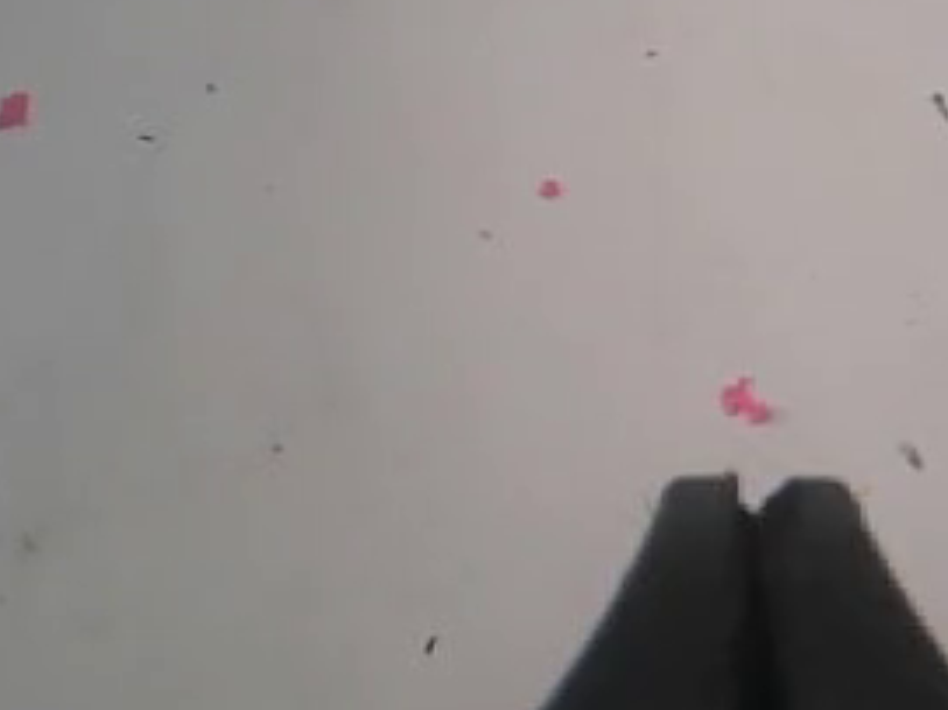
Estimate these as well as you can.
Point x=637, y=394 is 0 mm above the table.
